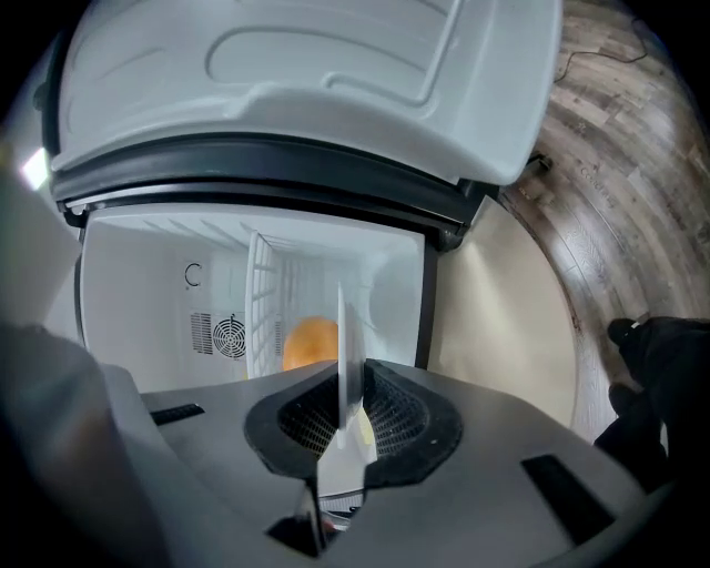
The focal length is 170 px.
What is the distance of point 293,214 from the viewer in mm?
133

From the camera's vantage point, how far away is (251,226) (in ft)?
0.474

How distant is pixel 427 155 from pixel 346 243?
13.1 cm

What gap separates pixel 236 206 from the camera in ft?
0.385

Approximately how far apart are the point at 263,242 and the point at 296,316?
0.191 m

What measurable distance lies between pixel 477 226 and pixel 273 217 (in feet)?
0.668

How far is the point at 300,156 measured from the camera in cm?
8.1

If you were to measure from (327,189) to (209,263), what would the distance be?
323mm

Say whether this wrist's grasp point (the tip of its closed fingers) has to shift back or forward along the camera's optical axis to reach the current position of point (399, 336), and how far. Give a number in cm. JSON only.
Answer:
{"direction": "forward", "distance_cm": 8.6}

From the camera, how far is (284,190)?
9.7 cm

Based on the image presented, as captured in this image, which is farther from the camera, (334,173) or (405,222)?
(405,222)

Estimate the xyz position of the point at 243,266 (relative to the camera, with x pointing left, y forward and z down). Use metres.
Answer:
(0.221, 0.292, -0.028)

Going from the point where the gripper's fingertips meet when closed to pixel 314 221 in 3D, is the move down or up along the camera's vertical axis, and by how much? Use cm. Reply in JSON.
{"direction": "up", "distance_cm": 10.5}

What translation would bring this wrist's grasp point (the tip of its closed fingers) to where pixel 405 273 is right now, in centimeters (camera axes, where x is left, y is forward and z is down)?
(-6.4, 8.5, -6.2)

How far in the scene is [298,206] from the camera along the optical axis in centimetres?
13.3

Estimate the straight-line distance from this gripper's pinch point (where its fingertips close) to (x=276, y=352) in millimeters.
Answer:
275

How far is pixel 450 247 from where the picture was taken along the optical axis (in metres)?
0.181

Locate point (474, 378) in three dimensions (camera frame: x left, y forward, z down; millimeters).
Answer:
(-124, 140, 103)

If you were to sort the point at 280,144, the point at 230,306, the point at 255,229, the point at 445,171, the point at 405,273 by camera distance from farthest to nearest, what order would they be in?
the point at 230,306 > the point at 405,273 > the point at 255,229 > the point at 445,171 > the point at 280,144

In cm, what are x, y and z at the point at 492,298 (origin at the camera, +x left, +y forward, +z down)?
(-13.2, 13.7, 1.7)

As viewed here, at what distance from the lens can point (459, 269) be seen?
177 millimetres

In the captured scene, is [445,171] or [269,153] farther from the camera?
[445,171]

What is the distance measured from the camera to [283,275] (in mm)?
319

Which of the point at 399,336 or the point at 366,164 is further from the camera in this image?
the point at 399,336

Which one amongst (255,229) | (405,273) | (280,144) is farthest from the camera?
(405,273)

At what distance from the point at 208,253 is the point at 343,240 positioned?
283 millimetres
